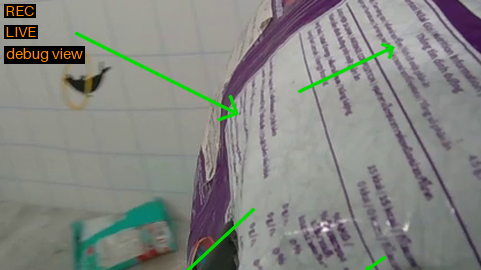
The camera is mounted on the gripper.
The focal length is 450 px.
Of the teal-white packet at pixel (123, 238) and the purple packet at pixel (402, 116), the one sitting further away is the teal-white packet.
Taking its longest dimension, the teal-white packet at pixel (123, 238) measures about 14.5 cm.
